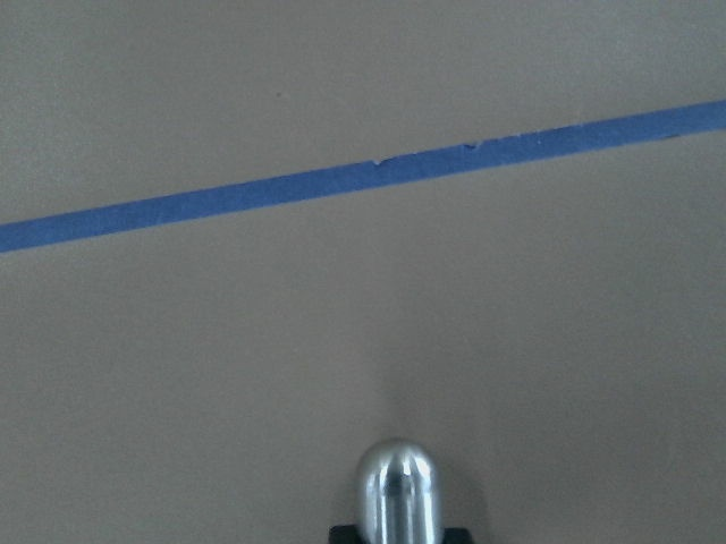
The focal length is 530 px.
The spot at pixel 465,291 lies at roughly 17.1 cm from the camera.
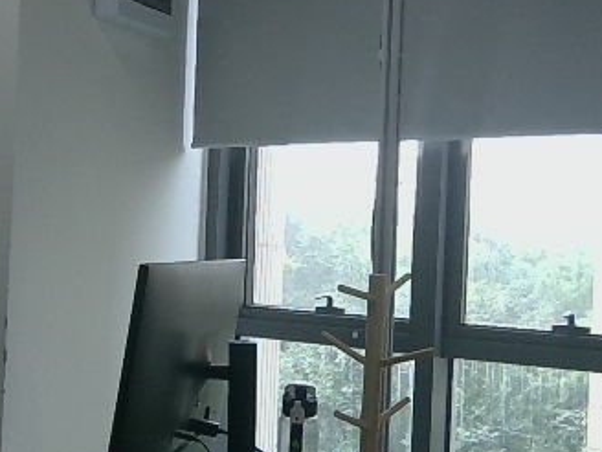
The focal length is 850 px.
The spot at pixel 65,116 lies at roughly 268.9 cm from the camera.
